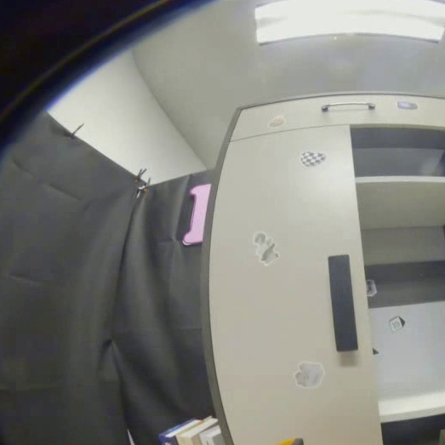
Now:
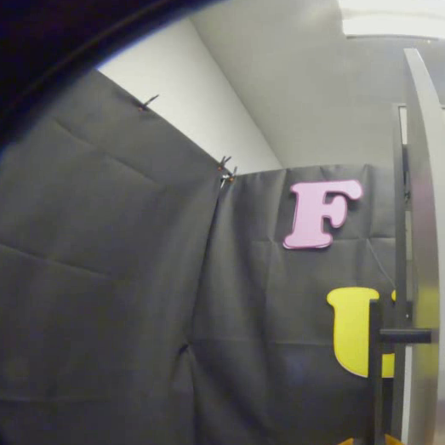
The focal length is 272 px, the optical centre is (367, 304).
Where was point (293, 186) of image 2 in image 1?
[193, 189]
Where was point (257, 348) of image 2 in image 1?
[165, 335]
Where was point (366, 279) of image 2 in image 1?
hidden
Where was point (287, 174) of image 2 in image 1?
[189, 179]
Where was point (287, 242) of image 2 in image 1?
[185, 240]
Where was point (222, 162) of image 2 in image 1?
[139, 175]
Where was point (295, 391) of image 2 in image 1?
[199, 371]
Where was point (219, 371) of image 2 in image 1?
[139, 359]
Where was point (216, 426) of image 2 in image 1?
[145, 411]
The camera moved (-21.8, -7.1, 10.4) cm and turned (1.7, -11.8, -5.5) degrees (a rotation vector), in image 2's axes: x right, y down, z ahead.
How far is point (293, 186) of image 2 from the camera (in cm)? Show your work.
In image 1: (193, 189)
Lens distortion: too large to triangulate
Depth by eye ≈ 93.3 cm
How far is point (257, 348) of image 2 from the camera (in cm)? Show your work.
In image 1: (165, 335)
Lens distortion: too large to triangulate
Depth by eye ≈ 83.7 cm
